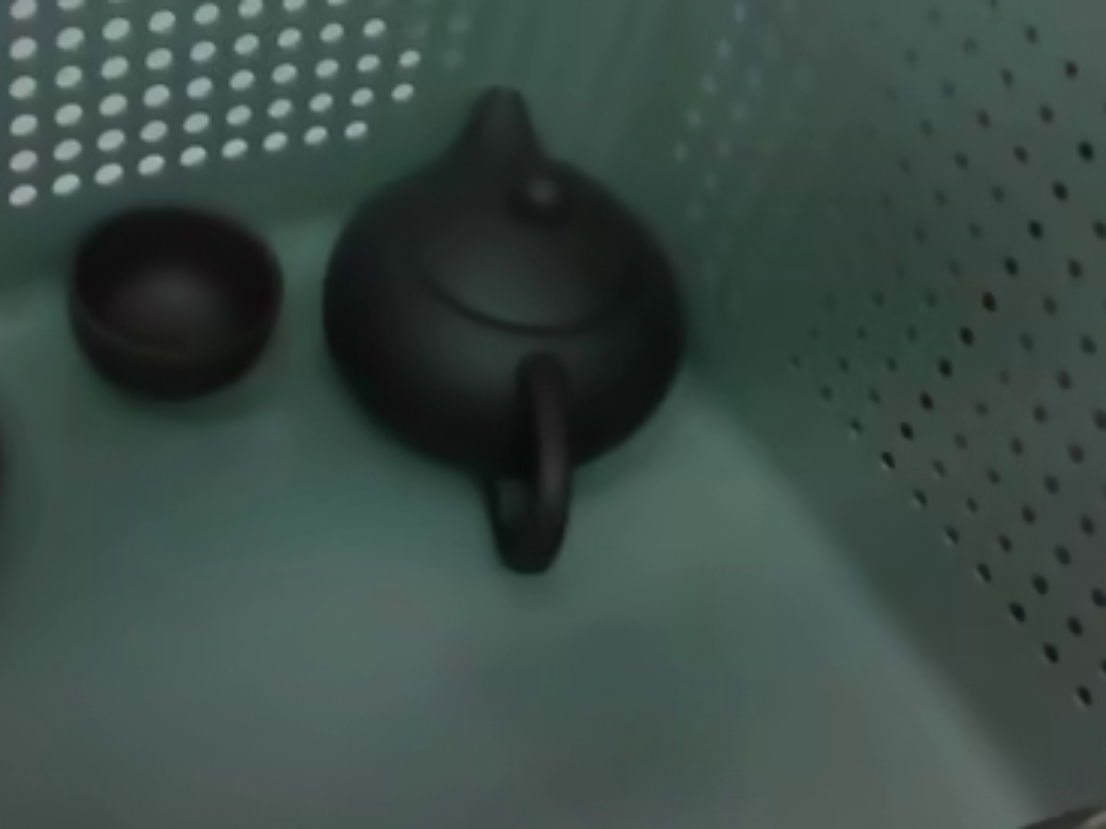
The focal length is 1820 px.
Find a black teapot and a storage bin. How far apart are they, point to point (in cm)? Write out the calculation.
Black teapot: at (498, 299), depth ≈ 40.9 cm
Storage bin: at (968, 553), depth ≈ 39.1 cm
Offset in the image plane ≈ 11.3 cm
Depth offset = 40.9 - 39.1 = 1.8 cm
Straight-line distance = sqrt(offset in the image plane^2 + depth offset^2) = sqrt(11.3^2 + 1.8^2) = 11.4 cm
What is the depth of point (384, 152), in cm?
45.8
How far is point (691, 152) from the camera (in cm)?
44.1
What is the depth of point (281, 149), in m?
0.442
